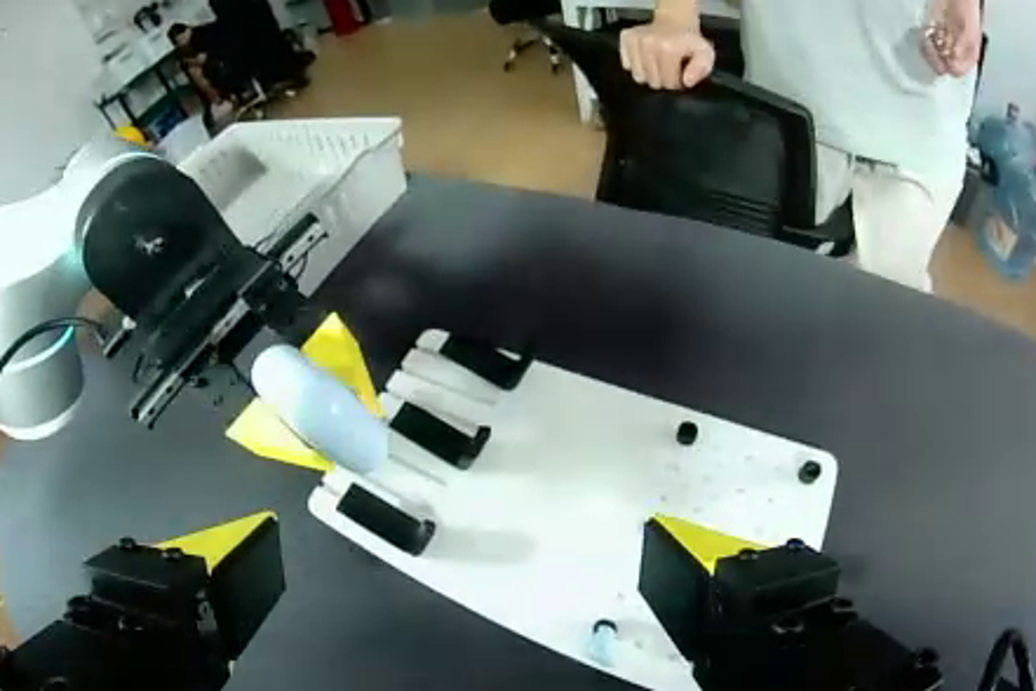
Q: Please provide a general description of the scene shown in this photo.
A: A robotic arm with yellow gripper fingers holds a smooth, pale, rounded object near a white board fitted with black parts, while another pair of yellow-tipped jaws appears in the foreground. A white basket also stands on the dark table. In the background, a person stands with a hand on a black chair, and someone else can be seen farther away.
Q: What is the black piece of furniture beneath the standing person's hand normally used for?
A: Sitting on
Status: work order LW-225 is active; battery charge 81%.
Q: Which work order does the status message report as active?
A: The active work order is LW-225.
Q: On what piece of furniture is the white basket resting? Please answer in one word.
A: Table
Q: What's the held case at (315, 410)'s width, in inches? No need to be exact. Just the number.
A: 1
